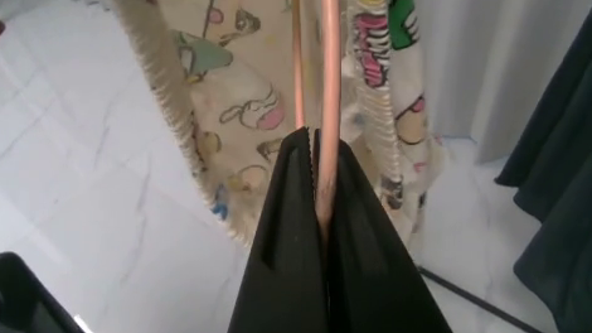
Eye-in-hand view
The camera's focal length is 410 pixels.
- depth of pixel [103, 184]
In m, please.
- 1.524m
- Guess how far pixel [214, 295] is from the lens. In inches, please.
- 47.0in
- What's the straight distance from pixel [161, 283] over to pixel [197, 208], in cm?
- 27.7cm
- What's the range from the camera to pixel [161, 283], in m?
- 1.234m
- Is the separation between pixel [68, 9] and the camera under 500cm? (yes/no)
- yes
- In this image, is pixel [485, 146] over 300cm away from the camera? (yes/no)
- no
